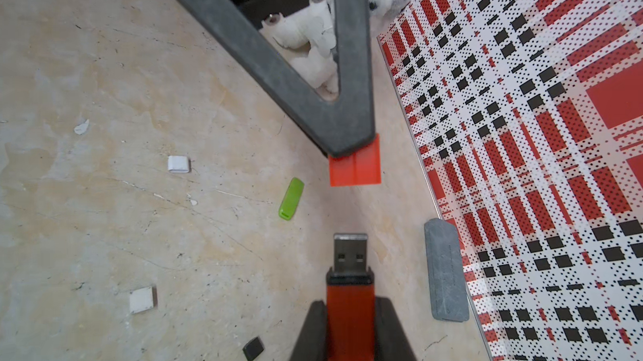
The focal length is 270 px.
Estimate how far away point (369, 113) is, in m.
0.078
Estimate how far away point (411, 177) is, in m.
0.569
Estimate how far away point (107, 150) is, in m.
0.266
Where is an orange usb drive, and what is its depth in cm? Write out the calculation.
Position in the image: (349, 275)
Edges: (327, 312), (374, 312)
Span in the image = 374 − 327 = 47 px
Real span ≈ 1.6 cm
Depth = focal length × real span / span in the image = 270 × 1.6 / 47 = 9.2 cm
